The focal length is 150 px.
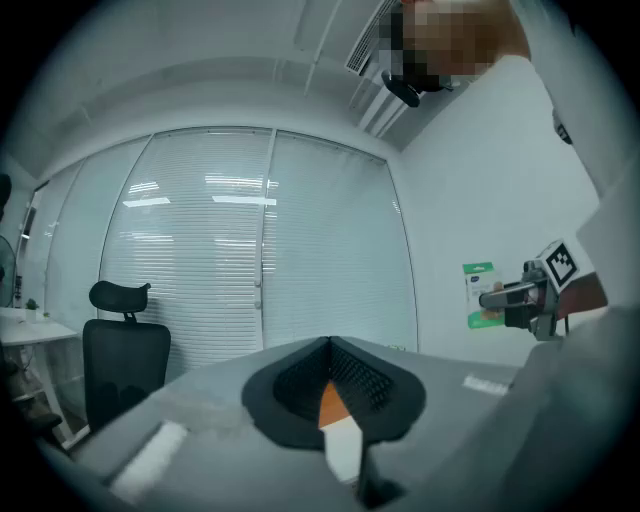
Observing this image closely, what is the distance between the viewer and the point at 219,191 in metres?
0.72

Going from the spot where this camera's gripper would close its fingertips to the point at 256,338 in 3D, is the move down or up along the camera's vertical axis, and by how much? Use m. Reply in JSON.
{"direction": "down", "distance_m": 0.349}

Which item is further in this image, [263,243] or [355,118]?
[355,118]

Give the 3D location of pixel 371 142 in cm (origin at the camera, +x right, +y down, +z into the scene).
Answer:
(45.3, -103.9, 114.4)

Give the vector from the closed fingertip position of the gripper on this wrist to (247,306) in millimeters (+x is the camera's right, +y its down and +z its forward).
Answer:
(-370, 191, 564)

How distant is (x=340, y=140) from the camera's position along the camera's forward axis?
40.03 inches

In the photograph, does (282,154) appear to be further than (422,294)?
No

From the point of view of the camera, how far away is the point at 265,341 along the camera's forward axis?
666mm

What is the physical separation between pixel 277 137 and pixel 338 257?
966 mm

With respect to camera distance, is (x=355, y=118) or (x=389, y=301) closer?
(x=389, y=301)

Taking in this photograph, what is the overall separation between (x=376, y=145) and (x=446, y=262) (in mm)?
1155

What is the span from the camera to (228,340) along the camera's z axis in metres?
0.61

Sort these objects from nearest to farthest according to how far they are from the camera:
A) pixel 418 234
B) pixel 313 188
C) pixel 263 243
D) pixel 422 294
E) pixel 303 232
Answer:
pixel 263 243
pixel 303 232
pixel 313 188
pixel 422 294
pixel 418 234

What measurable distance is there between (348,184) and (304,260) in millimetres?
624

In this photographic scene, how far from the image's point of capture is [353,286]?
0.86 m

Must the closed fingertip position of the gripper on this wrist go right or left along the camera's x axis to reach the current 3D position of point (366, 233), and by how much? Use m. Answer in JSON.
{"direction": "right", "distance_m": 0.284}

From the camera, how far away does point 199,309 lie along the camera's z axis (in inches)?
23.56

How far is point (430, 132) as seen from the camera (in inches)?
34.60

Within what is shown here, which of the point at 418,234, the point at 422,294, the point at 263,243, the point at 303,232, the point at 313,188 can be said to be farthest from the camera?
the point at 418,234

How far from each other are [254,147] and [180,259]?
32.51 inches

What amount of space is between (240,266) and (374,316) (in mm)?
813

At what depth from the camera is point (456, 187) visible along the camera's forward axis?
0.77 meters

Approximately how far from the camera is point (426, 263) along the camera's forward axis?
3.313 ft

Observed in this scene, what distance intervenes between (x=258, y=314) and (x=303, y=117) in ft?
4.82

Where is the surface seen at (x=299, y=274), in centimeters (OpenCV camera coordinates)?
(-11.6, 9.5, 78.2)

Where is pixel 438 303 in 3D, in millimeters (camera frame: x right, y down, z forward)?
(820, 331, 880)

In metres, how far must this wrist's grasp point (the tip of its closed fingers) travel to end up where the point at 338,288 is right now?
0.74
